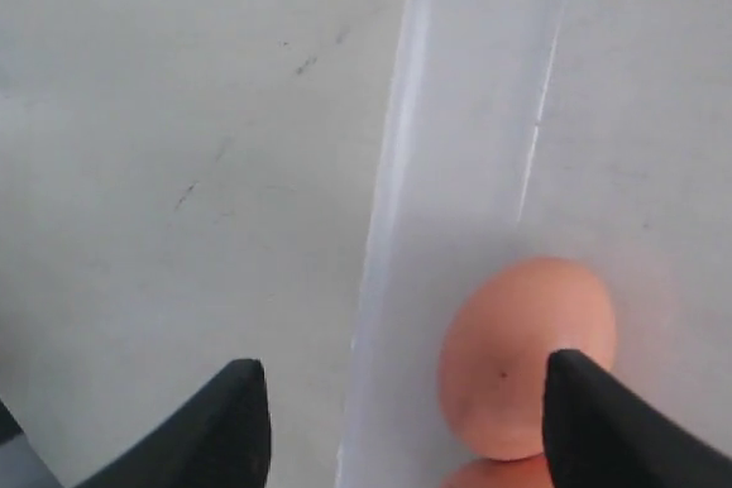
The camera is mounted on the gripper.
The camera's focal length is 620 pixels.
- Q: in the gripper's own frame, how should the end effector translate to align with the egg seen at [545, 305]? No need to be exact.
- Right 36 millimetres and up 1 millimetre.
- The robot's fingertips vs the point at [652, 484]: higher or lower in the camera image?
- In the camera image, the robot's fingertips appear higher than the point at [652, 484].
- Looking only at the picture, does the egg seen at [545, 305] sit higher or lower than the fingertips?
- The egg seen at [545, 305] is higher in the picture.
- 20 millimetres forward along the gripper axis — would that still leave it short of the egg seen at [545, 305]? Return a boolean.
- True
